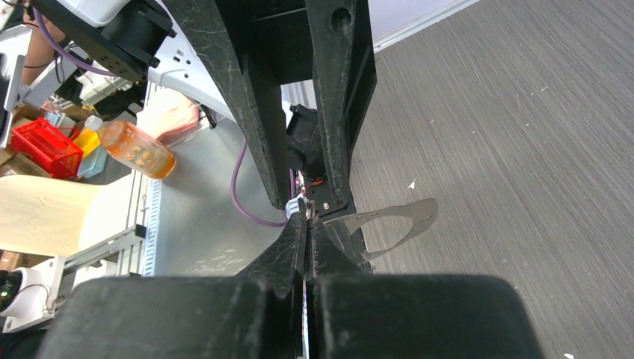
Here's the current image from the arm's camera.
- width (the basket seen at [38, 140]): 1.0 ft
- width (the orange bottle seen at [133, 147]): 0.3 ft
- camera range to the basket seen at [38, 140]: 8.2 ft
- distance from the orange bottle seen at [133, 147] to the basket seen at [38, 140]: 8.3 ft
